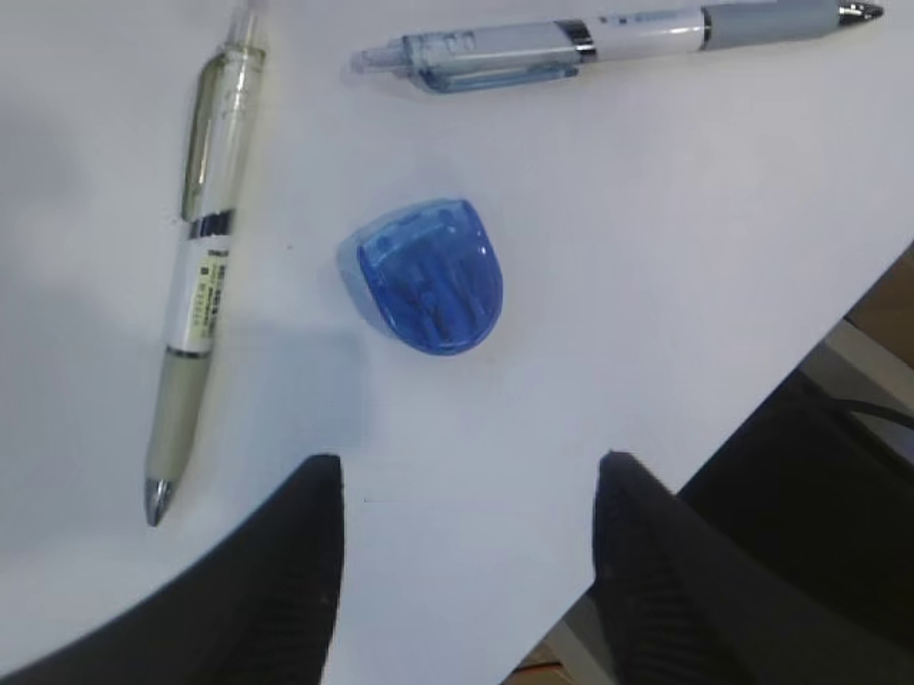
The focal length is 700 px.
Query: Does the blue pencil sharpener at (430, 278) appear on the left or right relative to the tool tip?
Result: left
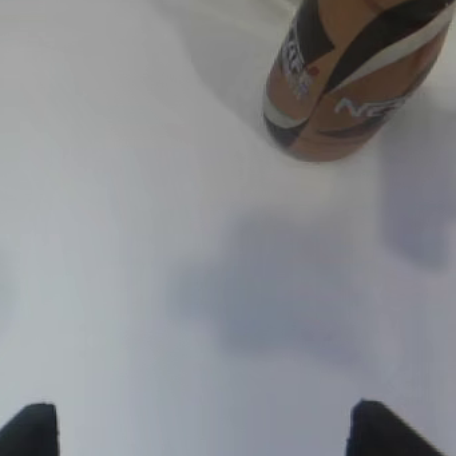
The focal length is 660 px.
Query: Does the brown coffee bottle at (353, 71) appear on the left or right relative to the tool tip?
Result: right
